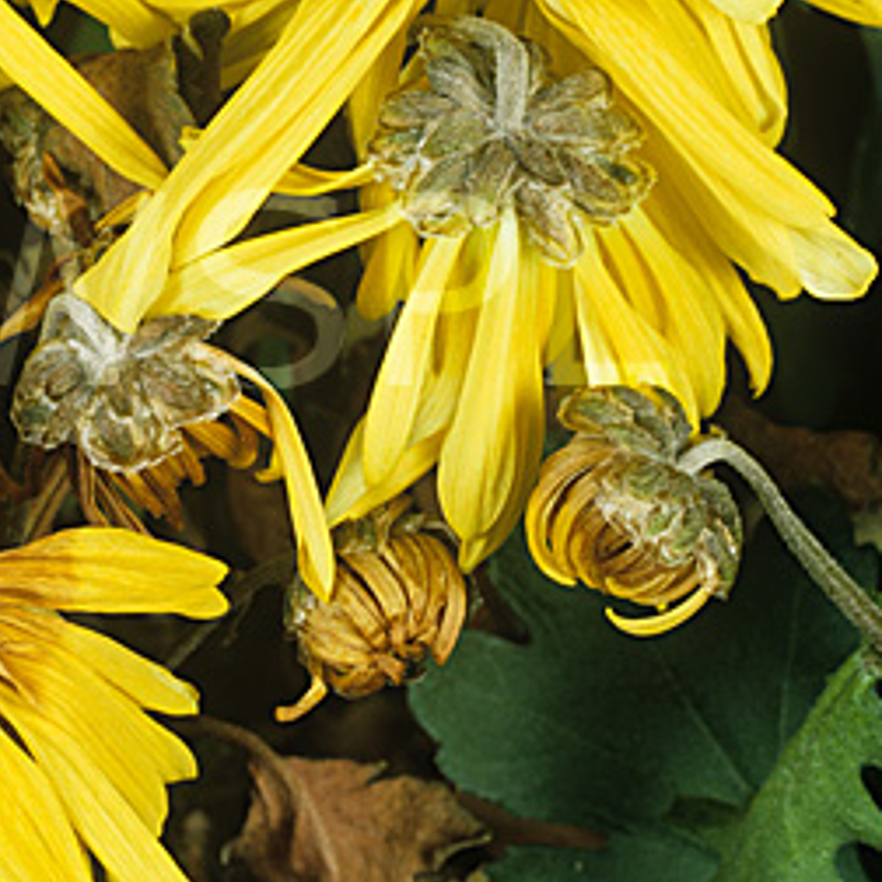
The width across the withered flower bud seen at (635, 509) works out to 15 millimetres.
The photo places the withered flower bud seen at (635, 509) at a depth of 212 millimetres.
